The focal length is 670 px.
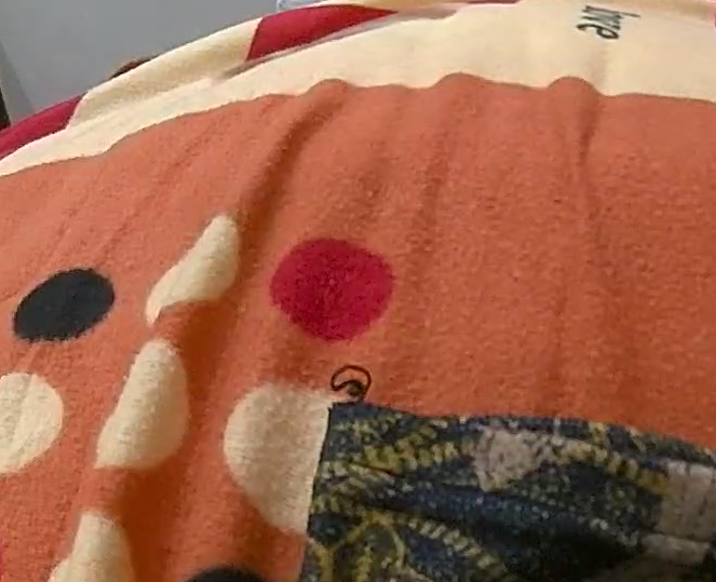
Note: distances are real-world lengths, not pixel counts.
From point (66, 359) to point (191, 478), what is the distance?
0.062 metres

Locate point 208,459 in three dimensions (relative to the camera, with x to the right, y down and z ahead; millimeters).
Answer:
(-30, 31, 126)

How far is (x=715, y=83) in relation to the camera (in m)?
0.197

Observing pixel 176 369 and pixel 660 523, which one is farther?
pixel 176 369

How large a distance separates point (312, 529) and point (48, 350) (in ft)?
0.322

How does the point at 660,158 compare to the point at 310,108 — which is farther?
the point at 310,108

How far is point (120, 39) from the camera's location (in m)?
1.312

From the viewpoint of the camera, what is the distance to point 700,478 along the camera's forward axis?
0.305 ft

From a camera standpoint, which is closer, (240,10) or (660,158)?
(660,158)

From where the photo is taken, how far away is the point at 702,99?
0.185 m

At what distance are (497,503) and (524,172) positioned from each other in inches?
3.74

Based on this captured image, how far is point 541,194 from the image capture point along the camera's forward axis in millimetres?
161

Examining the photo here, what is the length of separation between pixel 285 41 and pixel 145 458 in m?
0.287

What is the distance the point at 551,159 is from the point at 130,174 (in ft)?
0.466

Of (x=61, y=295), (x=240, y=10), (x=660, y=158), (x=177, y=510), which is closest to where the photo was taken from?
(x=177, y=510)

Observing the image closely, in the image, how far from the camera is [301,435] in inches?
5.06

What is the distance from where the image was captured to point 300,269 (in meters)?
0.161

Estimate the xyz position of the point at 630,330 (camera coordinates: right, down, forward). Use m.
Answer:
(0.058, 0.007, 0.133)

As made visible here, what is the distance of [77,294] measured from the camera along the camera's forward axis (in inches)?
7.14

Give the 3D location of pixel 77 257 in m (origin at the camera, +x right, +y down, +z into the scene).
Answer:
(-0.088, -0.015, 0.196)

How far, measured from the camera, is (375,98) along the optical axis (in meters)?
0.212

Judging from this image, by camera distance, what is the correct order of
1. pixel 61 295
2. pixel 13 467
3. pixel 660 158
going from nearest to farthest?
pixel 13 467 → pixel 660 158 → pixel 61 295

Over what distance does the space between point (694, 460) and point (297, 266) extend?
0.332 feet
